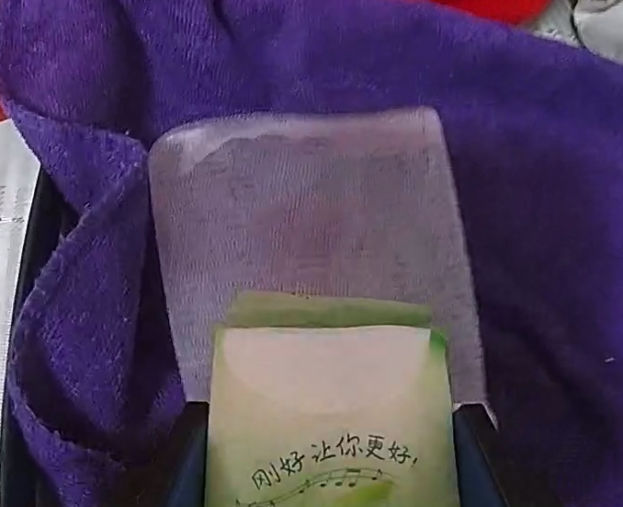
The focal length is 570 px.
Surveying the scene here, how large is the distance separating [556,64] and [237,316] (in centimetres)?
16.1

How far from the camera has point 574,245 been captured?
0.19 meters

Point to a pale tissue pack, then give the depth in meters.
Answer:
[335,491], 0.100 meters

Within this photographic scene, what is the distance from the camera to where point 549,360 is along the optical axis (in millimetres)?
169

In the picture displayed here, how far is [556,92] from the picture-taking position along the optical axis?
20.4cm

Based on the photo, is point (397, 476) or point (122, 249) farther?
point (122, 249)

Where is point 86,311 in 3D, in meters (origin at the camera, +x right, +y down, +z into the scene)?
(-0.051, 0.013, 0.121)

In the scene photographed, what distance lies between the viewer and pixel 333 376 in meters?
0.11

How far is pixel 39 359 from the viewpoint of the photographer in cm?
11.1

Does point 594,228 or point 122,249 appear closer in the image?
point 122,249

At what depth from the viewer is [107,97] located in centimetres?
14.9

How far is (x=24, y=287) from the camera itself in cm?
11.8

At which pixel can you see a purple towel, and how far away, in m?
[572,232], 0.196 m

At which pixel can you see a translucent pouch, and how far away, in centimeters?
(308, 223), 16.0 centimeters

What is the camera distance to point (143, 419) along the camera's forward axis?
0.418 feet

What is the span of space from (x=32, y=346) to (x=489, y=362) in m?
0.13

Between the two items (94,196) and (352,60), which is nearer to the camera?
(94,196)

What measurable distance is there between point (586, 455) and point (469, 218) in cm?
8.9

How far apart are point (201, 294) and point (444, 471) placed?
0.257 feet

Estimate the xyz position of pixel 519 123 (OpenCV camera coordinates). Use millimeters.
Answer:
(82, -52, 209)
